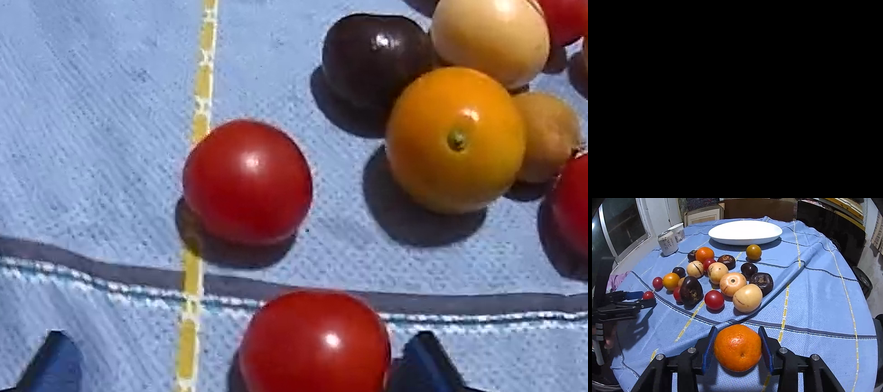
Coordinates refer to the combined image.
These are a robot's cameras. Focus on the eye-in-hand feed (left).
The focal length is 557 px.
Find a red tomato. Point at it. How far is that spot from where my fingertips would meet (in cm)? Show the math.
Where the fingertips would meet: at (238, 346), depth: about 13.1 cm
Red tomato: at (312, 359), depth: about 10.0 cm
Forward = object depth - fingertip depth = 10.0 - 13.1 = -3.1 cm
Right of the fingertips: about 1.4 cm
Down from the fingertips: about -0.5 cm
Total distance = sqrt(forward^2 + right^2 + down^2) = sqrt((-3.1)^2 + 1.4^2 + (-0.5)^2) = 3.4 cm
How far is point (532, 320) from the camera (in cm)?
13.0
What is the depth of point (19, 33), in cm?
17.6
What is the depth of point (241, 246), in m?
0.14
